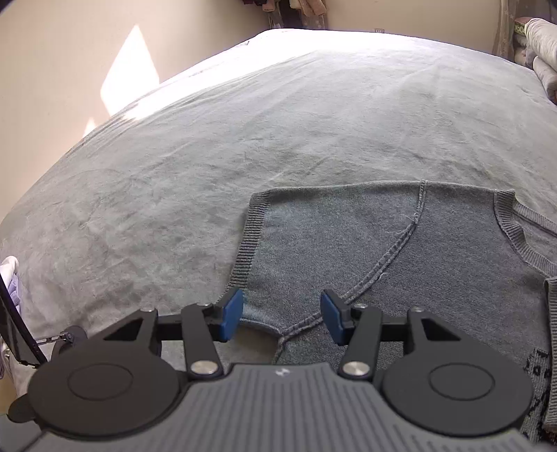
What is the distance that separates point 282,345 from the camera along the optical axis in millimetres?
174

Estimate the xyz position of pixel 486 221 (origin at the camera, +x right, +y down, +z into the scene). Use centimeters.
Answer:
(20.8, -0.9, 19.9)

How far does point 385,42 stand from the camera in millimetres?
752

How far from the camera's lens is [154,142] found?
46.9 cm

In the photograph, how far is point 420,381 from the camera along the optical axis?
0.048 m

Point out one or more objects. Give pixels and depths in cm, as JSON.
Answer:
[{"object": "ribbed cuff", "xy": [249, 243], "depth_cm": 24.2}]

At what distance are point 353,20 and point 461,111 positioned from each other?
2041 millimetres

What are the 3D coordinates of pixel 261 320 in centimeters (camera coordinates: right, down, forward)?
(-1.5, 6.9, 19.0)

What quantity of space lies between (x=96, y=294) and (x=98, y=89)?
1466 mm

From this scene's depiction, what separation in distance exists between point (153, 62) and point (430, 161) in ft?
5.716

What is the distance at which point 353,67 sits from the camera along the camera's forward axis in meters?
0.549

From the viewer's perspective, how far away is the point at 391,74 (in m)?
0.490

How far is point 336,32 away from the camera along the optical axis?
1001 millimetres

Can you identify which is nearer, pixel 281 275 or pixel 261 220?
pixel 281 275

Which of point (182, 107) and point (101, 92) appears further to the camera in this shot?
point (101, 92)

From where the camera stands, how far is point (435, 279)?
0.588ft

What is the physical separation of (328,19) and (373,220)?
2.394m
